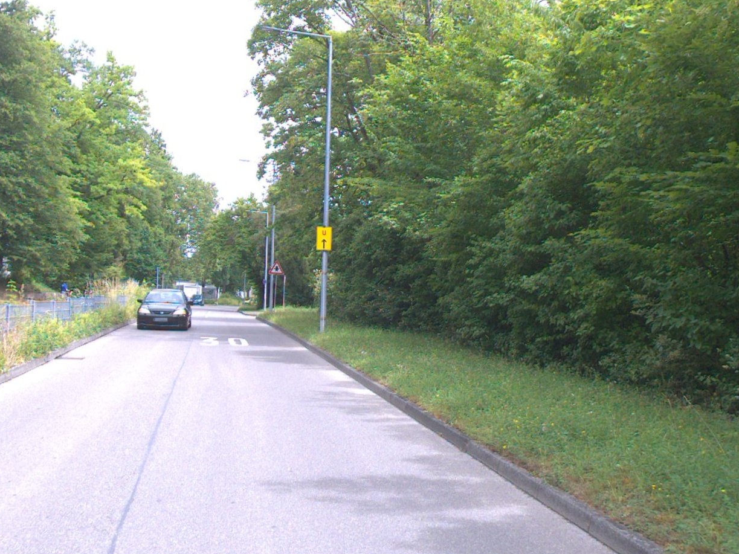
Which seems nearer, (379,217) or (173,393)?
(173,393)

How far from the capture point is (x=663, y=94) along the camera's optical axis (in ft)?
38.8

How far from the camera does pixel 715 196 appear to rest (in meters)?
9.94

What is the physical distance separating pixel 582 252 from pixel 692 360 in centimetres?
284

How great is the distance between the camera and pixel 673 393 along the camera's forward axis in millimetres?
11496

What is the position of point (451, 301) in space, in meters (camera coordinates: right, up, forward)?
(1.71, -0.50, 20.60)

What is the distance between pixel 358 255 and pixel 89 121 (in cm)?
4257

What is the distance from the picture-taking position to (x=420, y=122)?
21842 millimetres

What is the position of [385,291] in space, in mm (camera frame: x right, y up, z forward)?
(427, -383, 26988)

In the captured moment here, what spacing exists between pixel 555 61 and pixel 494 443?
27.3ft

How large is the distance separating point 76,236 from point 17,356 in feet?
128

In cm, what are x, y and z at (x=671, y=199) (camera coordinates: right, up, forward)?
(329, 81, 1074)

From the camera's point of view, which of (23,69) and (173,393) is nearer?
(173,393)

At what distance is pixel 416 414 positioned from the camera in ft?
38.6

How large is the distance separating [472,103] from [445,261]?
11.0 ft

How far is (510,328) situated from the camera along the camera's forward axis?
19014 millimetres

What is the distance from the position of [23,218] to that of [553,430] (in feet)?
149

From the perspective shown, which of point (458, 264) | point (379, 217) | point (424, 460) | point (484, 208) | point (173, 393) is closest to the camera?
point (424, 460)

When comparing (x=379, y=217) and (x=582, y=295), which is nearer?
(x=582, y=295)

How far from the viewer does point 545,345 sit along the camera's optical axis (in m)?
16.2

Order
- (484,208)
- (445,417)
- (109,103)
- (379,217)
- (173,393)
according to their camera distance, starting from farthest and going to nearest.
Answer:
1. (109,103)
2. (379,217)
3. (484,208)
4. (173,393)
5. (445,417)

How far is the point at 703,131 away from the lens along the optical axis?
11361 millimetres

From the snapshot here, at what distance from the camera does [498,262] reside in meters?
16.7
